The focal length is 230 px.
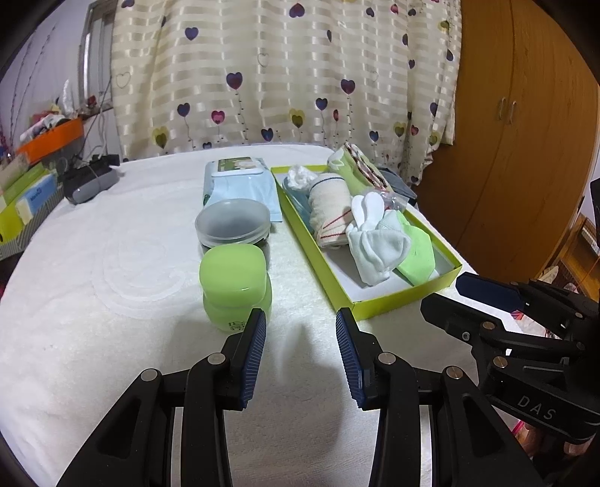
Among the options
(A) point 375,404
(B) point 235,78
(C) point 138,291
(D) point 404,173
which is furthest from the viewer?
(D) point 404,173

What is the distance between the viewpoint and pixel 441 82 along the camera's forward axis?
62.1 cm

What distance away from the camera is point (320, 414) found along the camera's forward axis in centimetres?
13.3

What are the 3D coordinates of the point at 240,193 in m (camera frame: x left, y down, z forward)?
(0.065, -0.068, 0.243)

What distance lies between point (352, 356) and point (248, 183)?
8.64 inches

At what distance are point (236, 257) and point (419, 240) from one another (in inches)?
7.82

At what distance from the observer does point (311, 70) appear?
59.4 centimetres

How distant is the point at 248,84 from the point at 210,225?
652mm

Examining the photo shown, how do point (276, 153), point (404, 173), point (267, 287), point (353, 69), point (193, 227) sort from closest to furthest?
point (267, 287) → point (193, 227) → point (276, 153) → point (353, 69) → point (404, 173)

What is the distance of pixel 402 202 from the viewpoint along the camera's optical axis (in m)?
0.274

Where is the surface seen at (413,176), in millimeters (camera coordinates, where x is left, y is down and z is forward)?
(-534, -367, 950)

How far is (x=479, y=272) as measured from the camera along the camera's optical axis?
0.776 metres

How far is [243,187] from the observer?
0.807 ft

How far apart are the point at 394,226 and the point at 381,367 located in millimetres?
150

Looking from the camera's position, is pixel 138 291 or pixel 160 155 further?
pixel 160 155

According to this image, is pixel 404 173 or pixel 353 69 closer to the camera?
pixel 353 69

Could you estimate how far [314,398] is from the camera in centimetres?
14.2

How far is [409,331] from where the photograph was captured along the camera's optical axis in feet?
0.614

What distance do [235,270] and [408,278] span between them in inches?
6.87

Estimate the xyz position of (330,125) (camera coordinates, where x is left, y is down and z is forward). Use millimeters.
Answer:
(-118, -488, 772)

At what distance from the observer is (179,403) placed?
64mm

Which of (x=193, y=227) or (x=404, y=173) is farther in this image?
(x=404, y=173)

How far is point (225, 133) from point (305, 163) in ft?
1.291
